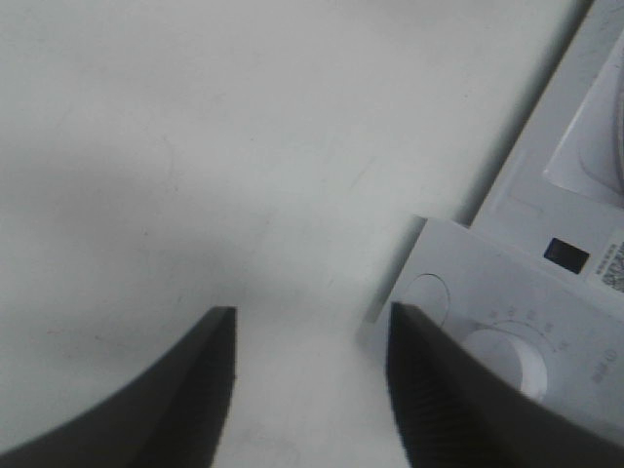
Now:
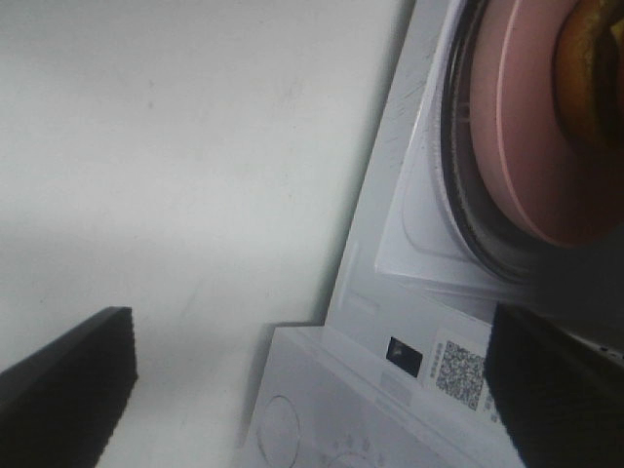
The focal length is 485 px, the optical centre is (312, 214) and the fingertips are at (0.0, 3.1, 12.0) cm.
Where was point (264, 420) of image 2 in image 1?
[406, 295]
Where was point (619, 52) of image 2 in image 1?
out of view
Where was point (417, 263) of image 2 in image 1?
[582, 183]
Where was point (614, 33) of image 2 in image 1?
out of view
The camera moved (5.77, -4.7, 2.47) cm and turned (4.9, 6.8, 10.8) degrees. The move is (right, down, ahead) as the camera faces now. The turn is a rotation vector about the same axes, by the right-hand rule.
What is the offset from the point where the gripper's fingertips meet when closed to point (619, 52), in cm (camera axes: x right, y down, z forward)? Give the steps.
Match in image 1: out of view, so can't triangulate
Depth by eye ≈ 27.9 cm
Right of the camera ≈ 17.5 cm
Down from the camera ≈ -9.3 cm
Offset = (right, down, depth) − fingertips = (17.5, -9.3, 27.9) − (0.0, 3.1, 12.0) = (17.5, -12.4, 15.9) cm
Between the fingers? no
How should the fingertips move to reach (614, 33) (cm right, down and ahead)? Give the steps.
Match in image 1: out of view, so can't triangulate
Depth by eye ≈ 27.5 cm
Right of the camera ≈ 16.9 cm
Down from the camera ≈ -10.2 cm
Offset = (right, down, depth) − fingertips = (16.9, -10.2, 27.5) − (0.0, 3.1, 12.0) = (16.9, -13.3, 15.5) cm
Between the fingers? no
